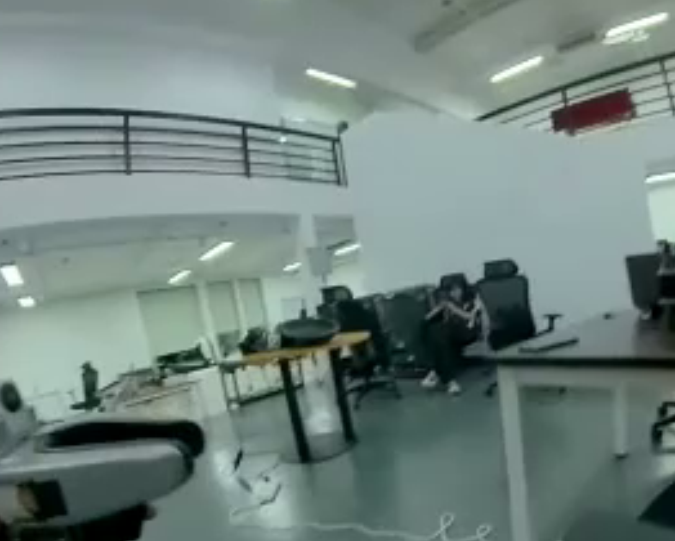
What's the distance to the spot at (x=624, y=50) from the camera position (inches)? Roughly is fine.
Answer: Roughly 231 in.
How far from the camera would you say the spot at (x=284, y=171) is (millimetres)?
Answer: It's 5761 mm away.
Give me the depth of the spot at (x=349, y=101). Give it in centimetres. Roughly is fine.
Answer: Roughly 820 cm.
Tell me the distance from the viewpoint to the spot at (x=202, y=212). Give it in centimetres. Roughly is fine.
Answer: Depth: 463 cm.
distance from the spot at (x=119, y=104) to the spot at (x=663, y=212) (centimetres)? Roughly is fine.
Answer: Straight line: 690 cm.
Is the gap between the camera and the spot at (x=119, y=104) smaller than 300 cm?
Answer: no
